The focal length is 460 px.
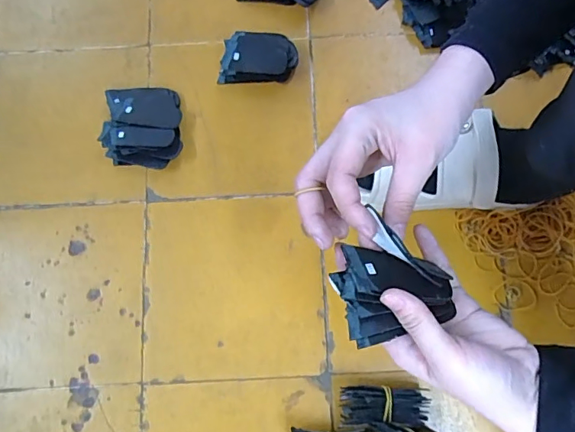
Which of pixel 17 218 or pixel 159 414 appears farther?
pixel 17 218

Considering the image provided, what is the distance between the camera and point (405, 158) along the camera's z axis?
28.7 centimetres

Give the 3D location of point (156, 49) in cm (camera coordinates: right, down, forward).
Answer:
(-16.2, -20.6, 57.7)

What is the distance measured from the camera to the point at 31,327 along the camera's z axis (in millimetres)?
509

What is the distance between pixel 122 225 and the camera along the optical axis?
531 mm

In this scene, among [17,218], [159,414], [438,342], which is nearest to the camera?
[438,342]

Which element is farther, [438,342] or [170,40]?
[170,40]

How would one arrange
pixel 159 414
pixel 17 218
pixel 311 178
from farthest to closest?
pixel 17 218
pixel 159 414
pixel 311 178

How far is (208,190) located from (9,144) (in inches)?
9.63

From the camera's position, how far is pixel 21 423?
48.9cm

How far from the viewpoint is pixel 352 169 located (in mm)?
277

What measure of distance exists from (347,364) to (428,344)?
0.779ft

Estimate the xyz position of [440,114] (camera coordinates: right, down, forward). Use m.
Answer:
(0.097, -0.064, 0.291)

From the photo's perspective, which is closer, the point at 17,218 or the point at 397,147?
the point at 397,147

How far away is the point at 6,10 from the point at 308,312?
53.3 cm

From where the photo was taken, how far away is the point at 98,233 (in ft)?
1.739

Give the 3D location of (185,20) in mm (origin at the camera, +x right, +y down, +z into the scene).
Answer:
(-128, -245, 584)

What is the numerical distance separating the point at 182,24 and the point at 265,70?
13.6cm

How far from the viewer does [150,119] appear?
0.536 m

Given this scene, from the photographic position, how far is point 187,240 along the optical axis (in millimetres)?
521

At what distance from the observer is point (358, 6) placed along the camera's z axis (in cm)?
58.2

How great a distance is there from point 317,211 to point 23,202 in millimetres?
405

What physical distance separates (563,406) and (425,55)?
429 mm
